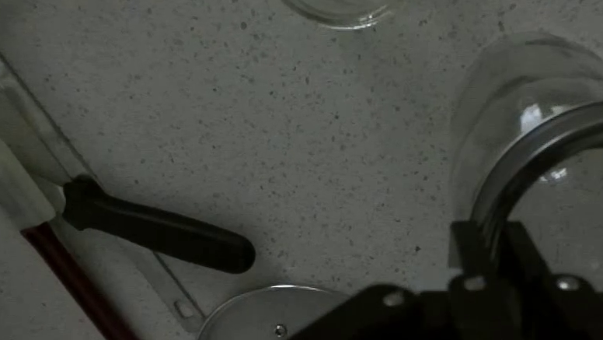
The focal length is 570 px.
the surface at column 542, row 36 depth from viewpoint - 30.9 cm
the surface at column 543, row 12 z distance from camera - 30.4 cm
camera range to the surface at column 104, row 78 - 38.2 cm
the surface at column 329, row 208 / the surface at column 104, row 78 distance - 16.3 cm
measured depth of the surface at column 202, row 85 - 36.9 cm
